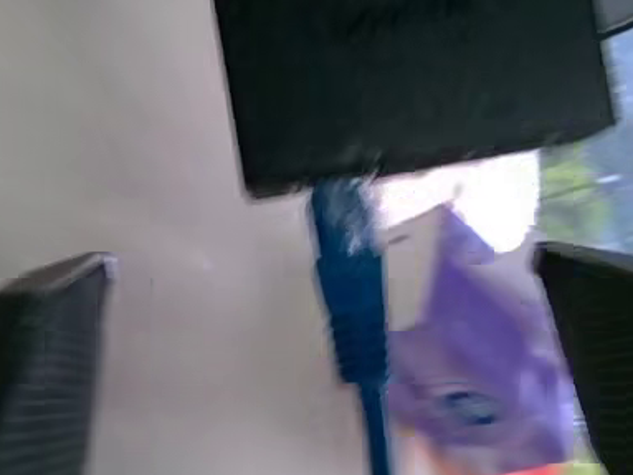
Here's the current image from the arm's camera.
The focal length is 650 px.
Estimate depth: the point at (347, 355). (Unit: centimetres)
About 10.8 centimetres.

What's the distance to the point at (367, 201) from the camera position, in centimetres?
About 11.2 centimetres.

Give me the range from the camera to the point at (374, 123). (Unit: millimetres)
About 116 millimetres.

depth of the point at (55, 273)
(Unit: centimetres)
About 9.0 centimetres.

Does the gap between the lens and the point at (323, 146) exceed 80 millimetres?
Yes.

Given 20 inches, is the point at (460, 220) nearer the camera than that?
Yes.

